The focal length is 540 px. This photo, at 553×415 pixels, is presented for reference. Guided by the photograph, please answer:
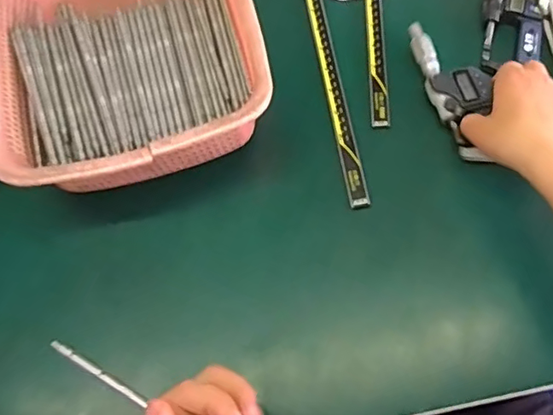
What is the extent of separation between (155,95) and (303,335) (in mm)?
228

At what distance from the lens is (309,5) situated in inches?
21.48

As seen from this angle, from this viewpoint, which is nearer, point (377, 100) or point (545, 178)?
point (545, 178)

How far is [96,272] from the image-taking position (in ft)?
1.53

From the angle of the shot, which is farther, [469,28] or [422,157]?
[469,28]

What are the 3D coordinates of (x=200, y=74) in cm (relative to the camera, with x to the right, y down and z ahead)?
(-6.3, -11.3, 46.9)

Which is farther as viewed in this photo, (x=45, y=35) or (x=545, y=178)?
(x=45, y=35)

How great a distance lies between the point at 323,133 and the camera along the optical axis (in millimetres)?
484

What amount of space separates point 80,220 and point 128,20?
0.18 metres

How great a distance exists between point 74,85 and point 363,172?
24.6 cm

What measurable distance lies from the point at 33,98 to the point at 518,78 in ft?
1.28

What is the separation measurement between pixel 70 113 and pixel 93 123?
24 millimetres

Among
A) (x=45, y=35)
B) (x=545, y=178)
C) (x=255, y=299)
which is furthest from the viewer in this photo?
(x=45, y=35)

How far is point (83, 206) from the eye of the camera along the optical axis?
478 millimetres

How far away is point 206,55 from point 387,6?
0.633 feet

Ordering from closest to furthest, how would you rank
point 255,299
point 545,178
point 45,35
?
point 545,178, point 255,299, point 45,35

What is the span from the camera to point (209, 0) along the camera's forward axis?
20.22 inches

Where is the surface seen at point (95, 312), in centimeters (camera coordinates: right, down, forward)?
(-14.2, 8.3, 45.5)

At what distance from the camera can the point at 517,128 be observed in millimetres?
379

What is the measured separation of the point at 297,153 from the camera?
0.49 m

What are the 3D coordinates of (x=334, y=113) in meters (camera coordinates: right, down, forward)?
(0.054, -0.086, 0.488)

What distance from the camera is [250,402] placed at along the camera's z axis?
307mm

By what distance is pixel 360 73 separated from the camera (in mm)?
503
